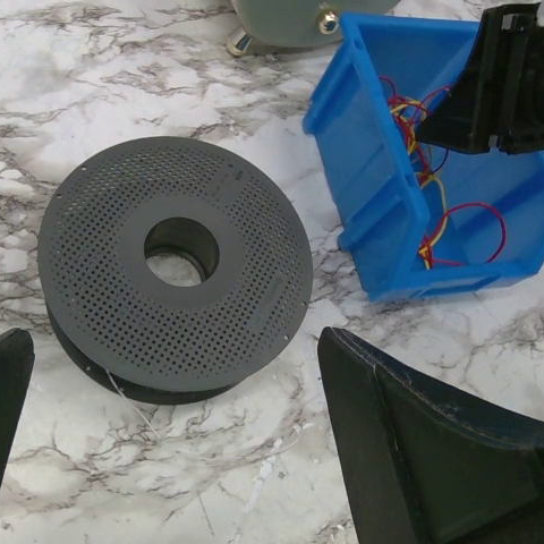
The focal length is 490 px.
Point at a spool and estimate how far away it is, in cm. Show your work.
Location: (102, 272)
Opposite edges: (102, 150), (240, 381)
Size in pixels = sqrt((240 - 102)**2 + (381 - 150)**2) = 269 px
Real size ~ 19.6 cm
Distance = focal length * real size / size in pixels = 490 * 19.6 / 269 = 35.7 cm
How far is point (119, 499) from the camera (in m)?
0.341
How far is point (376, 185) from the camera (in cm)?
39.8
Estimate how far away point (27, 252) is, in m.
0.396
